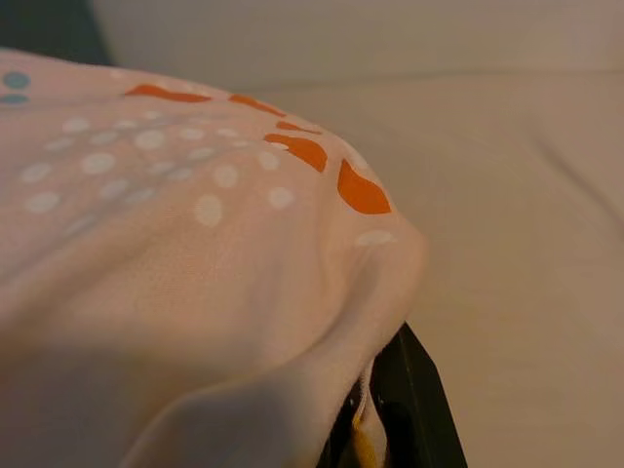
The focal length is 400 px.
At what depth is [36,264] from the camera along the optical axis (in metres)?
0.076

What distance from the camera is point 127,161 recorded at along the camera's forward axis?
0.335ft

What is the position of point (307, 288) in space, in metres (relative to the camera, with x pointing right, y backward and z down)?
(-0.001, -0.080, 0.012)

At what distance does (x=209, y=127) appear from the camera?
12.3 centimetres

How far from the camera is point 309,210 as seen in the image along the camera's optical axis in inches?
3.54

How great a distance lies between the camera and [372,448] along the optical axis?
0.065m

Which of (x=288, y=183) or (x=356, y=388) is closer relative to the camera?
(x=356, y=388)

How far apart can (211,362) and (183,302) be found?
12mm

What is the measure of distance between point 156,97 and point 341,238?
0.307 ft

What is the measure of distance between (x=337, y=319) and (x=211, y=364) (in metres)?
0.024

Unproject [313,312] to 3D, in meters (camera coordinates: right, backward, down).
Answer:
(0.000, -0.077, 0.016)

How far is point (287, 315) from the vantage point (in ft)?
0.246

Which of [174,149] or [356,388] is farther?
[174,149]

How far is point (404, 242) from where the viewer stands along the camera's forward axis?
8.3cm

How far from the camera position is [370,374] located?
0.226ft

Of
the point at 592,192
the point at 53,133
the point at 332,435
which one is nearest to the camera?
the point at 332,435

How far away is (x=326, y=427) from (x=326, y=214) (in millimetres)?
44

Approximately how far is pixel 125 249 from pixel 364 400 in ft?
0.176

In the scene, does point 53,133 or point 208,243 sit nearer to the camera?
point 208,243

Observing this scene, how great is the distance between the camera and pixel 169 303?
0.073m

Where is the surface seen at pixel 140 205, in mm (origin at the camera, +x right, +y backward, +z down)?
(-37, -84, -5)

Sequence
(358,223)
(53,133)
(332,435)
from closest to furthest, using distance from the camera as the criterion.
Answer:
(332,435) → (358,223) → (53,133)
